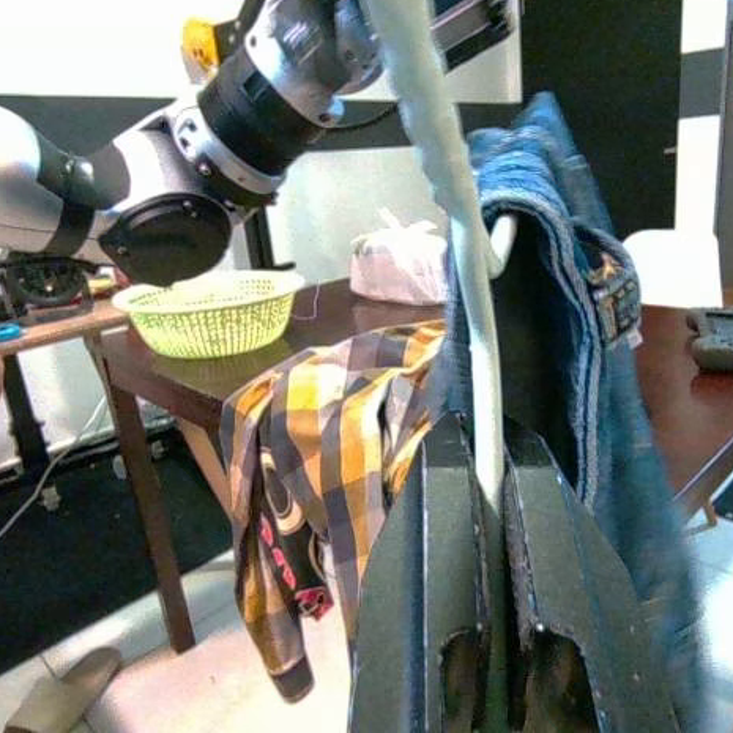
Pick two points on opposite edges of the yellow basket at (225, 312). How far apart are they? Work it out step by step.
Physical size ~ 22.7 cm
Opposite edges: (136, 327), (291, 301)
Size in the image = sqrt((291 - 136)**2 + (327 - 301)**2) = 157 px
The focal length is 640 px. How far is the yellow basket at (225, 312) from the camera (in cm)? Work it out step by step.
Distance = focal length * physical size / size in the image = 640 * 22.7 / 157 = 92.5 cm
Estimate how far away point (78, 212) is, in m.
0.314
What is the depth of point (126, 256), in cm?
33.5
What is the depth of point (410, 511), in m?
0.077
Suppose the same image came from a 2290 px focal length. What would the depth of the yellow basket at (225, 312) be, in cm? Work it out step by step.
Distance = focal length * physical size / size in the image = 2290 * 22.7 / 157 = 331.1 cm
